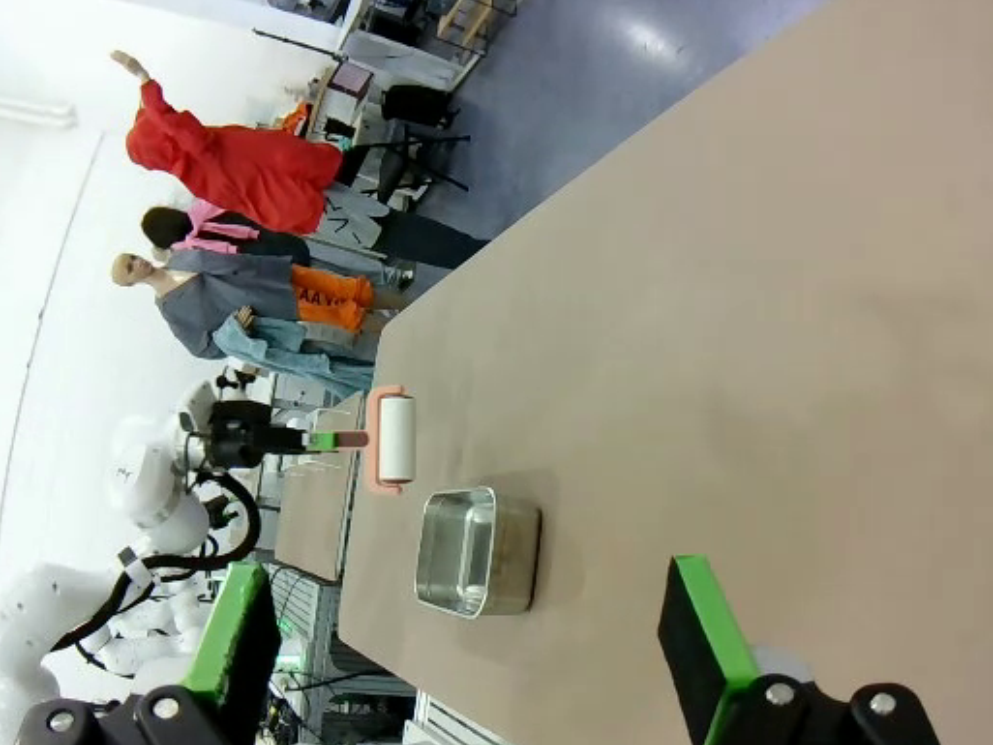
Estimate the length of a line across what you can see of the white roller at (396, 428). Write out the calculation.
True span ~ 10.3 cm
Edges: (396, 397), (396, 482)
Span in the image = 482 - 397 = 85 px
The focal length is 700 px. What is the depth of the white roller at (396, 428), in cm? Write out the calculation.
Depth = focal length * true span / span in the image = 700 * 10.3 / 85 = 84.8 cm
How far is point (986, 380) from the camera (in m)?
0.294
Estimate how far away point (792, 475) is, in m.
0.405
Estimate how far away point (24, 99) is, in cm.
409.7
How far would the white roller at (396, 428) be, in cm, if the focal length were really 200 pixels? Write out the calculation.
Depth = focal length * true span / span in the image = 200 * 10.3 / 85 = 24.2 cm
